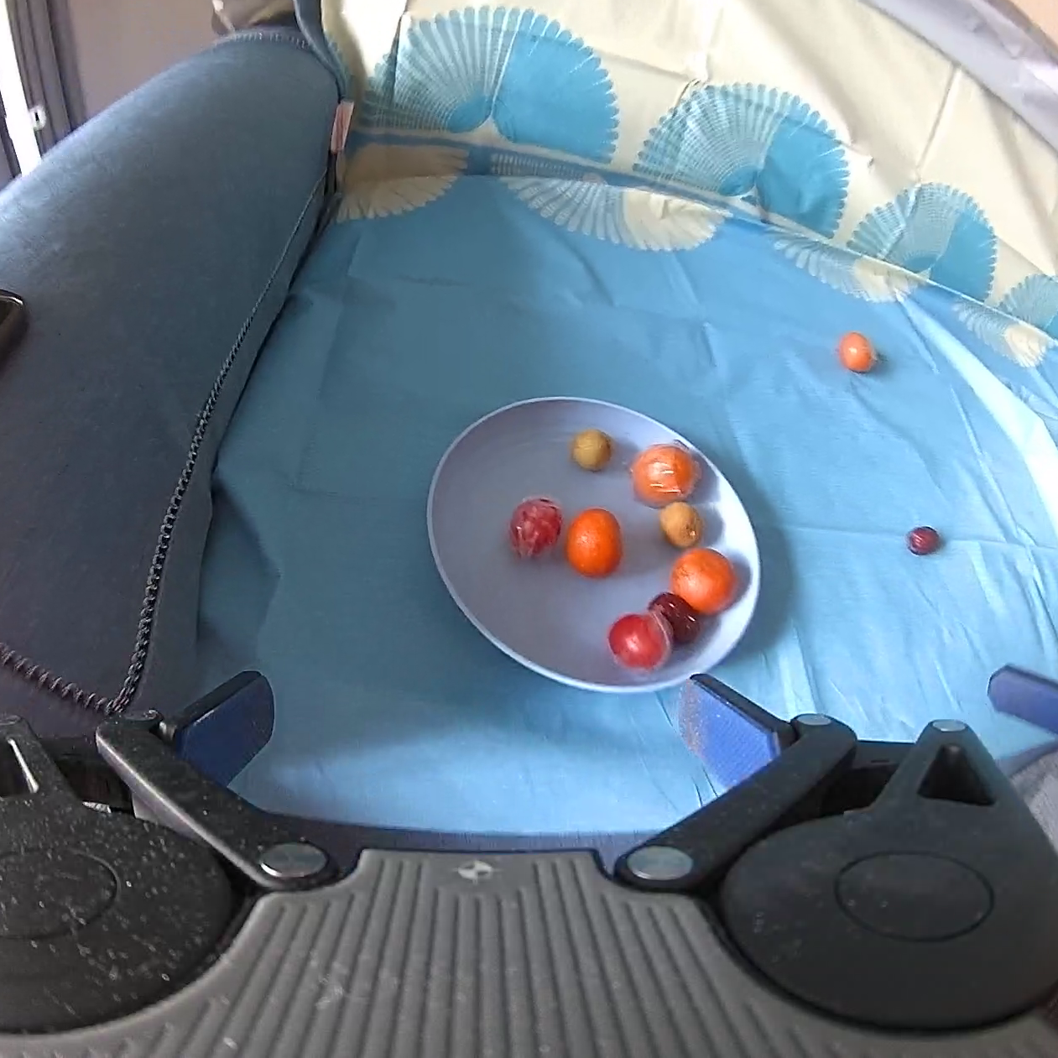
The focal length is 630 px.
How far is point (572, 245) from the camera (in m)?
0.55
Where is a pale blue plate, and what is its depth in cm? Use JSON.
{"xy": [498, 470], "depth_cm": 37.4}
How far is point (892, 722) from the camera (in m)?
0.32
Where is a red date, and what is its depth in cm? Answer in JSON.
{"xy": [923, 540], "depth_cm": 39.1}
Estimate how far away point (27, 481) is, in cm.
19.5
